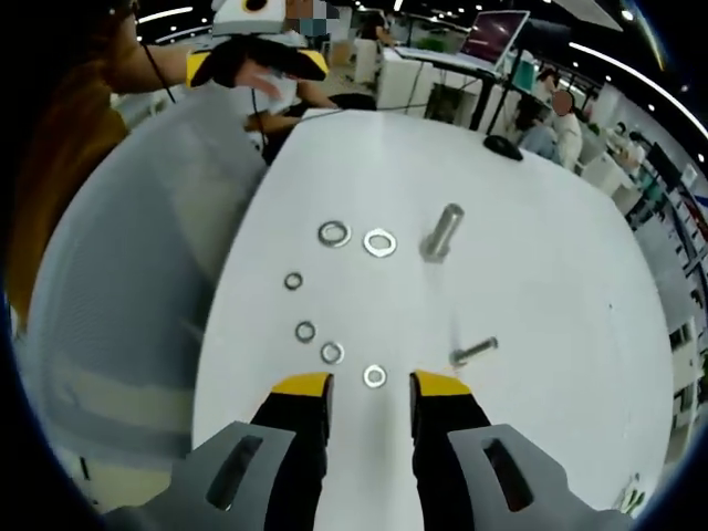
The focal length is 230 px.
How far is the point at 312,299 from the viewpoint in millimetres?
208

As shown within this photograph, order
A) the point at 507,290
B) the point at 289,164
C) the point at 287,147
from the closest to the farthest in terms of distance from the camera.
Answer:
the point at 507,290, the point at 289,164, the point at 287,147

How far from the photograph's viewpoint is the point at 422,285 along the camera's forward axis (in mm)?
225

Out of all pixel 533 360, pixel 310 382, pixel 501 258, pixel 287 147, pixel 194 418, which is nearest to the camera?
pixel 310 382

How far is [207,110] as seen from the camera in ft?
0.699

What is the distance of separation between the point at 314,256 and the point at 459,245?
16.4cm

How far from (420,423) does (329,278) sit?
167 millimetres

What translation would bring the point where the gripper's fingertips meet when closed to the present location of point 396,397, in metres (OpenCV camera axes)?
(0.024, 0.040, 0.043)

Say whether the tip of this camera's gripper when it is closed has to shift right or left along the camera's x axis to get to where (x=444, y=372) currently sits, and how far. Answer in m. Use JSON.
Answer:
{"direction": "right", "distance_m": 0.067}

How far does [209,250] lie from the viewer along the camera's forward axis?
0.235 metres

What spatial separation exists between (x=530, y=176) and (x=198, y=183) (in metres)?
0.610

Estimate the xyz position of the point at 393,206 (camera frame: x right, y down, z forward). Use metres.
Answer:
(0.039, -0.079, 0.281)

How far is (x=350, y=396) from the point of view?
0.545 feet

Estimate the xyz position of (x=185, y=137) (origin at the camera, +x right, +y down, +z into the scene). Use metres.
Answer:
(-0.223, -0.167, 0.197)

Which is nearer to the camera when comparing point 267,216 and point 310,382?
point 310,382

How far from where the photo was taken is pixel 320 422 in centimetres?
6.9

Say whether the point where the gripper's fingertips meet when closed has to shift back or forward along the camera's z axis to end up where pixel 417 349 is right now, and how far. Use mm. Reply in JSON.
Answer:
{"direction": "forward", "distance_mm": 65}

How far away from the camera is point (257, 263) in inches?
8.75

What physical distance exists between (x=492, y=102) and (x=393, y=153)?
78.96 inches

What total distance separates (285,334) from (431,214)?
21.8 cm

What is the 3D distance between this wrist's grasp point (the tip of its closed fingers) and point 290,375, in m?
0.081

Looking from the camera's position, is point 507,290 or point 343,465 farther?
point 507,290

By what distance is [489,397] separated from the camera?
16.8 centimetres

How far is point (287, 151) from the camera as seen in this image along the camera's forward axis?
0.339 m

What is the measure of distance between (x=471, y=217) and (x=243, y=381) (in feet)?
1.051

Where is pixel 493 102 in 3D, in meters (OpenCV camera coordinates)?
(1.160, -1.480, 1.423)

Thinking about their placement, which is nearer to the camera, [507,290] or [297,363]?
[297,363]
